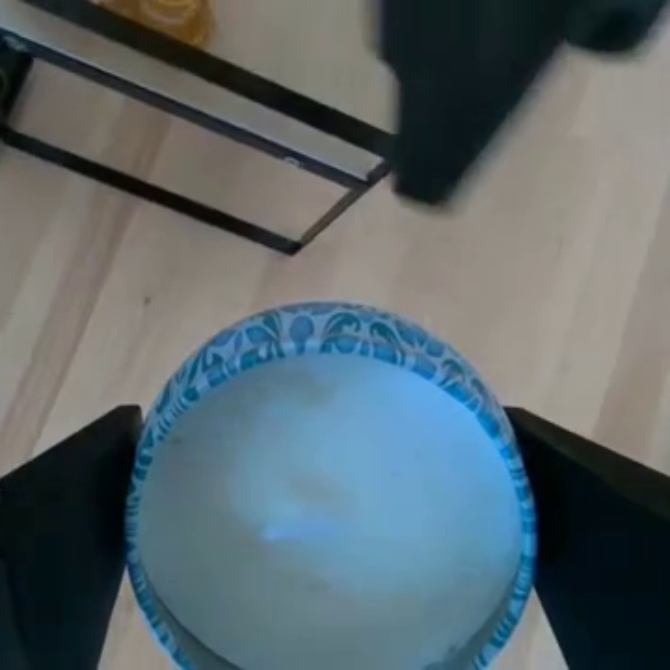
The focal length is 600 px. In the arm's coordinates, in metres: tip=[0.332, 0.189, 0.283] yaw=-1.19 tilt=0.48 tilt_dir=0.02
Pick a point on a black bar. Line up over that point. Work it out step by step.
Black bar: pixel (25, 142)
Where the gripper would land: (326, 435)
Offset right in the picture ~ -0.118 m
Offset up in the picture ~ 0.166 m
Picture right, in the arm's axes = (cos(yaw), sin(yaw)) = (cos(-1.19), sin(-1.19)) = (0.372, -0.928)
Picture up, in the arm's axes = (-sin(yaw), cos(yaw)) = (0.928, 0.372)
Move = offset right * picture right + offset up * picture up = -0.118 * (0.372, -0.928) + 0.166 * (0.928, 0.372) = (0.110, 0.171) m
Target = tip + move = (0.332, 0.189) + (0.110, 0.171) = (0.442, 0.360) m
Distance to move = sqrt(0.110**2 + 0.171**2) = 0.203 m
Lined up to begin with (within 0.02 m)? 0.203 >= 0.02, so no
